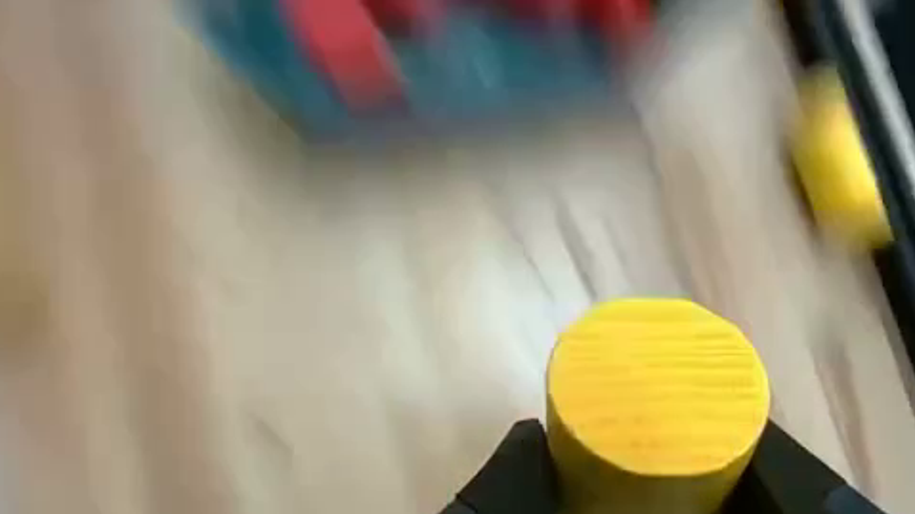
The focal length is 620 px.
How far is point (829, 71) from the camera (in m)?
0.303
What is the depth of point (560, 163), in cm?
29.7
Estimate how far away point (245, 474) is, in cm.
26.0
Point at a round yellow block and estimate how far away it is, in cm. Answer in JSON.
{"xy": [656, 402], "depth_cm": 8.1}
